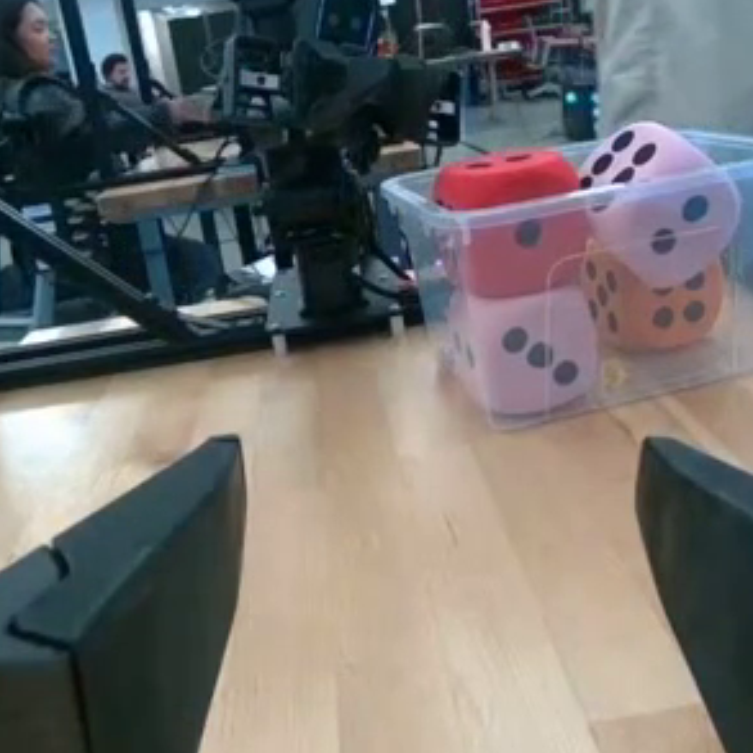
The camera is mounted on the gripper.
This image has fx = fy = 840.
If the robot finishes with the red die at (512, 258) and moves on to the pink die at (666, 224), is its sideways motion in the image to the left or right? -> Right.
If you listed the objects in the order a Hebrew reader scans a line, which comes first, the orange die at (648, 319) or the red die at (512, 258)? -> The orange die.
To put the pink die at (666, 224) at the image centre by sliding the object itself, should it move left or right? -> Left.
